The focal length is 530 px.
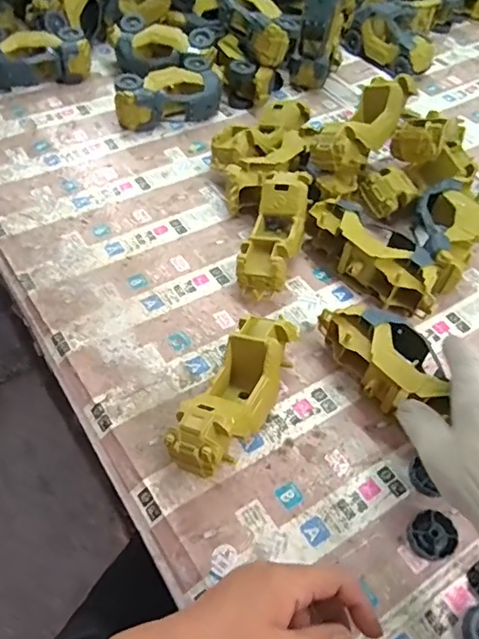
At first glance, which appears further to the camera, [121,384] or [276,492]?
[121,384]

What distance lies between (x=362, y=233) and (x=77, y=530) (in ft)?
3.073

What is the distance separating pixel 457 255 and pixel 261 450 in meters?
0.302

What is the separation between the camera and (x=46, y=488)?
1177 mm

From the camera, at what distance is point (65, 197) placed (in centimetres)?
67.3

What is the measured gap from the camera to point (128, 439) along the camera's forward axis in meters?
0.473

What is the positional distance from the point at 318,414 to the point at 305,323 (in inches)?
4.37

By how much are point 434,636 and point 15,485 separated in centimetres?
102.9

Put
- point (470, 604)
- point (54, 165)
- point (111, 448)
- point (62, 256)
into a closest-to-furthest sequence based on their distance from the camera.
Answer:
point (470, 604) < point (111, 448) < point (62, 256) < point (54, 165)

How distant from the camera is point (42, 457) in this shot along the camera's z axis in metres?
1.196

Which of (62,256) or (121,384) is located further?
(62,256)

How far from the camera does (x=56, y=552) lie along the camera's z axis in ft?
3.703

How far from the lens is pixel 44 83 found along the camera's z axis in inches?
32.35

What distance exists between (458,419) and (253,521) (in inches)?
7.16

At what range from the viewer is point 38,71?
816 millimetres

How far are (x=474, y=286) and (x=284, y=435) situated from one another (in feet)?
1.001

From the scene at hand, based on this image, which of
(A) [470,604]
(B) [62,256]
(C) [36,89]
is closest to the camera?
(A) [470,604]

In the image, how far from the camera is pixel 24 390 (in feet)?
4.122

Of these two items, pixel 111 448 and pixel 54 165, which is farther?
pixel 54 165

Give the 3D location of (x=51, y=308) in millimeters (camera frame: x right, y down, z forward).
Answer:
(-199, -11, 558)

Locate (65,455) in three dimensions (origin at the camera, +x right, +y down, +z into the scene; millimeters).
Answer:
(-400, 313, 1201)

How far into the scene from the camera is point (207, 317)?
56.9 centimetres

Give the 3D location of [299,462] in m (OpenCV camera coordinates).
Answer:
(0.053, 0.127, 0.468)
